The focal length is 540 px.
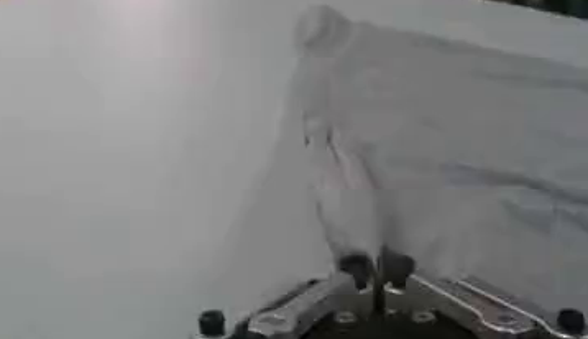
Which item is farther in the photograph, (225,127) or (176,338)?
(225,127)

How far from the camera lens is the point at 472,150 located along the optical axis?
35.5 cm

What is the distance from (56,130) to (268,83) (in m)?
0.143

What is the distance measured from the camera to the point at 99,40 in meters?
0.400

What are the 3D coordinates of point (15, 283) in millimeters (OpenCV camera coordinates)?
(-116, 47, 242)

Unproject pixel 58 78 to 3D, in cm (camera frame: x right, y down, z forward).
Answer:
(-15.0, -5.9, 35.8)

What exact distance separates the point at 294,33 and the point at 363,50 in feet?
0.200

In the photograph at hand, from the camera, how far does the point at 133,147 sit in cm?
31.8

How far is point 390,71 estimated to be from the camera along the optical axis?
42.3 cm

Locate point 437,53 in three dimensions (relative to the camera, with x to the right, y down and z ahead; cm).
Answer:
(12.5, -10.0, 45.5)

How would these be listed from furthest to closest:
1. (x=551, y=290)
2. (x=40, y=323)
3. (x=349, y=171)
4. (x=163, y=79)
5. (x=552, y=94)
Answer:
(x=552, y=94)
(x=163, y=79)
(x=349, y=171)
(x=551, y=290)
(x=40, y=323)

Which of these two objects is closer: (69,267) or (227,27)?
(69,267)

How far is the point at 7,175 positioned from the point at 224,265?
0.123 metres

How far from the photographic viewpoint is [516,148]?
0.362 metres

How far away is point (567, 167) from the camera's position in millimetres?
351

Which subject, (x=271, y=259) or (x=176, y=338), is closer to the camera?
(x=176, y=338)

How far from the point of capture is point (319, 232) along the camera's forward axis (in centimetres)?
28.7

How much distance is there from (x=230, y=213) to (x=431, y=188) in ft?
0.389

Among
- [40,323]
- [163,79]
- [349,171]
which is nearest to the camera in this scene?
[40,323]

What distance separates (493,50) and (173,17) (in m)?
0.286

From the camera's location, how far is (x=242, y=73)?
0.396m

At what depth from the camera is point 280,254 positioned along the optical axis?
27.2 cm

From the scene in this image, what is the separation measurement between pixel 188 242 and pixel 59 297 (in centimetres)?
5.9
